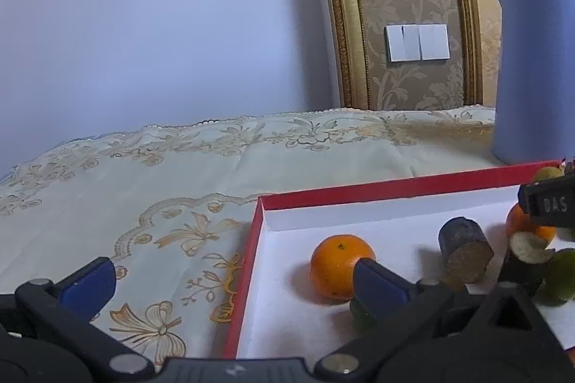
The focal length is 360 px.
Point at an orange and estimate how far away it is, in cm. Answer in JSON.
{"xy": [337, 262], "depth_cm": 20.9}
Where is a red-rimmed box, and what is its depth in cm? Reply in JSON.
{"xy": [245, 277], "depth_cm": 21.8}
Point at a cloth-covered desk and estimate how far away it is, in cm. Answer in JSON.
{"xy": [76, 206], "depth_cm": 43.6}
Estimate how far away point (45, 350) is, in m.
0.058
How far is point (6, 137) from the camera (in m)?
1.010
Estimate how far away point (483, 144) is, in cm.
39.6
